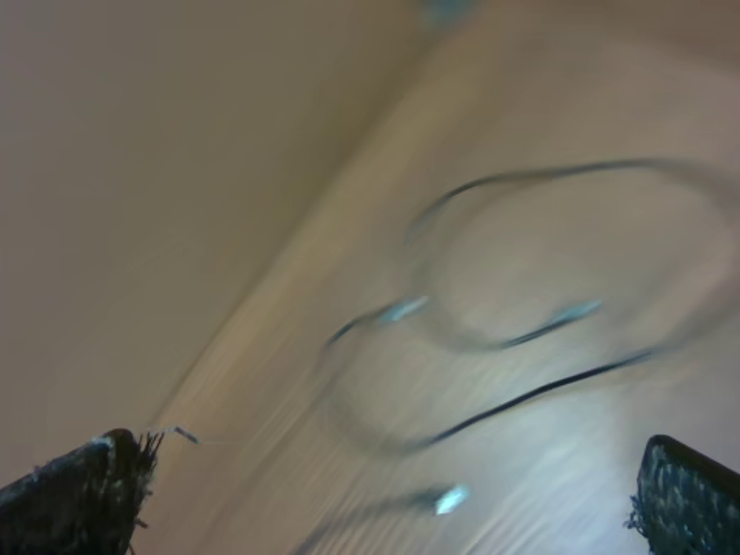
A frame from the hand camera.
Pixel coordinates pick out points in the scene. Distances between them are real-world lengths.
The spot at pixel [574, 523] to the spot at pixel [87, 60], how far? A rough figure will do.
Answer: 52 cm
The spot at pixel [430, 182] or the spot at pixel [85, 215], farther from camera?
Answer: the spot at pixel [430, 182]
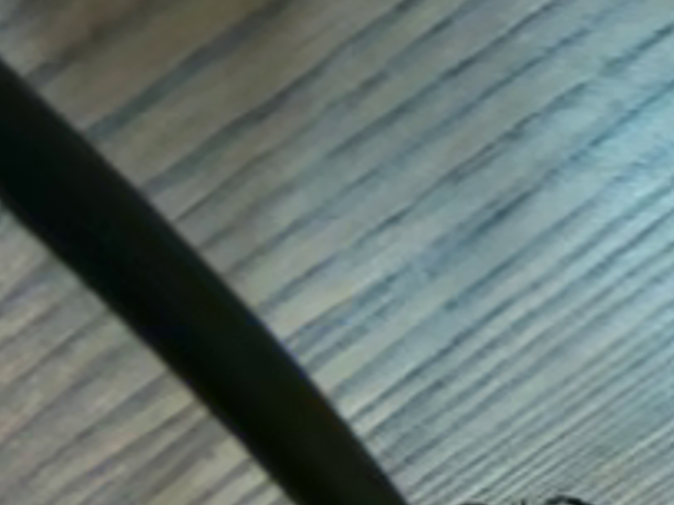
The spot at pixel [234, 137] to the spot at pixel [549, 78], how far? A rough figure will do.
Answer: 4 cm
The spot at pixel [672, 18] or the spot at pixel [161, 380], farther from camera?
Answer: the spot at pixel [161, 380]
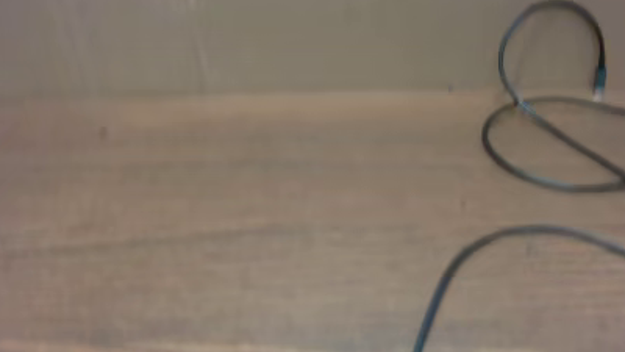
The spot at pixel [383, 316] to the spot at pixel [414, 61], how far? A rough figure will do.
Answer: 36 cm
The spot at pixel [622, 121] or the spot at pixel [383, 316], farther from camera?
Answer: the spot at pixel [622, 121]
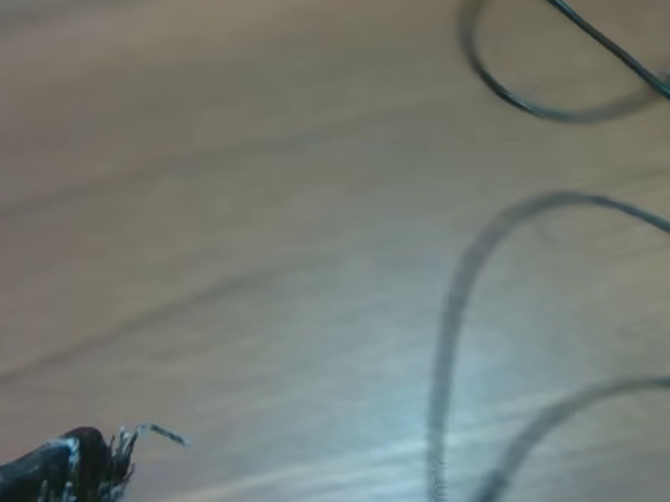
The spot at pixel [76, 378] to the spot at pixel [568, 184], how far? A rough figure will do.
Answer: 32 cm
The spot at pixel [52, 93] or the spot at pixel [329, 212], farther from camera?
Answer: the spot at pixel [52, 93]
